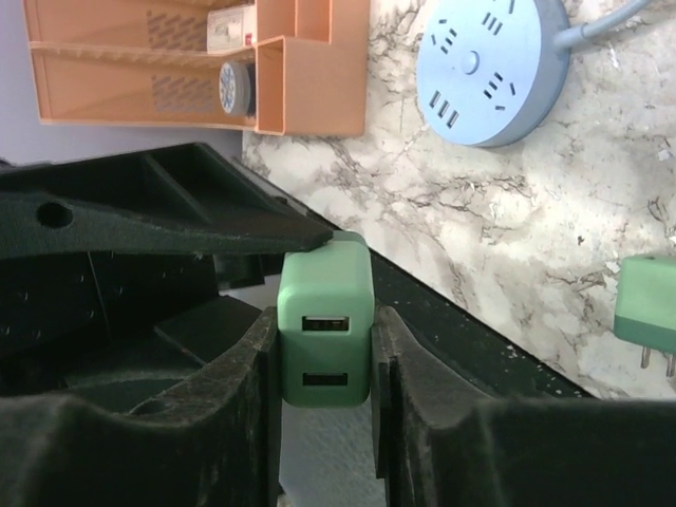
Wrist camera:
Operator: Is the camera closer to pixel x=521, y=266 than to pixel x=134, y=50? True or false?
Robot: True
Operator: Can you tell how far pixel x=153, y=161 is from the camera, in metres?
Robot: 0.166m
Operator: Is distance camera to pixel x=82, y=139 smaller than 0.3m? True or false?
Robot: False
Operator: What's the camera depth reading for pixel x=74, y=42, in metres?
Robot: 0.577m
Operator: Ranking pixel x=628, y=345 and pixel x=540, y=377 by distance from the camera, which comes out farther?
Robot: Pixel x=540, y=377
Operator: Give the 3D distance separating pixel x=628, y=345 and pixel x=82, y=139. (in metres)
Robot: 0.715m
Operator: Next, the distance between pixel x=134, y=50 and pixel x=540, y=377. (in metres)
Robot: 0.581m
